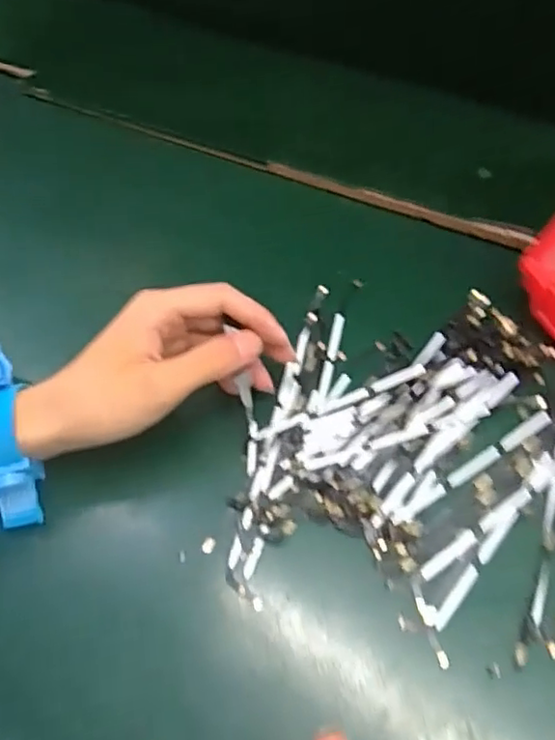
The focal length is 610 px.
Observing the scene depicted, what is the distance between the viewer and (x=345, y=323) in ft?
1.229

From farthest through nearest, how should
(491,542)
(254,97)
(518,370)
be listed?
(254,97) → (518,370) → (491,542)

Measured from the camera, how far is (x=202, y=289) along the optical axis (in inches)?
12.34

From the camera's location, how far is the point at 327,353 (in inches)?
14.31

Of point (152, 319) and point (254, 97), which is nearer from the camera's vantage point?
point (152, 319)

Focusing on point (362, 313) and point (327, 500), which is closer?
point (327, 500)

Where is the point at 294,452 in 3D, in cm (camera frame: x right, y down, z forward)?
(1.0, 4.2, 33.3)

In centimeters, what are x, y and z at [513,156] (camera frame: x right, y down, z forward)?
(18.9, -17.1, 46.6)

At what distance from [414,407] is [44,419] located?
0.628 ft

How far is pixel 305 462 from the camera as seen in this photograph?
1.083 ft

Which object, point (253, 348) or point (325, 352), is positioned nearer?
point (253, 348)

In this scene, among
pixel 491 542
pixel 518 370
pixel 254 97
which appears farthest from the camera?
pixel 254 97

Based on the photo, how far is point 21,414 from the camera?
0.304 metres

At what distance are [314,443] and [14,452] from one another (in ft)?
0.493

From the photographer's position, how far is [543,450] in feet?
1.055

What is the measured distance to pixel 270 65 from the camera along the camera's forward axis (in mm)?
551

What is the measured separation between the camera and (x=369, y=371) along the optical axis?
1.163 ft

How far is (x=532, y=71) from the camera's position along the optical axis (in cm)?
67.8

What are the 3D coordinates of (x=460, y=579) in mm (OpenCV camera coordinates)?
(85, 94, 295)

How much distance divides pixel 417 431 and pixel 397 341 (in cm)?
6.1

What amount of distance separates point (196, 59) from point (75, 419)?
422 millimetres

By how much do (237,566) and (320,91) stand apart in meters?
0.425

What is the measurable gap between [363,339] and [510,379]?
8.6 centimetres
